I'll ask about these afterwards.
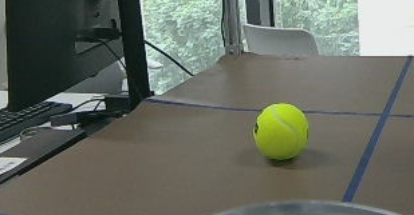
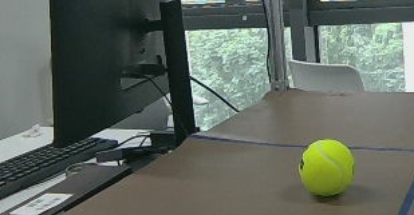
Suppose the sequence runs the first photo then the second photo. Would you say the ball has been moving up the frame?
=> no
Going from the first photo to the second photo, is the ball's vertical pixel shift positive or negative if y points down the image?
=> positive
